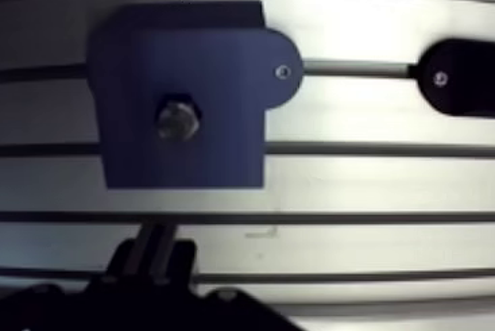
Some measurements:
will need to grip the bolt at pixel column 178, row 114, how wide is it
roughly 1.8 cm
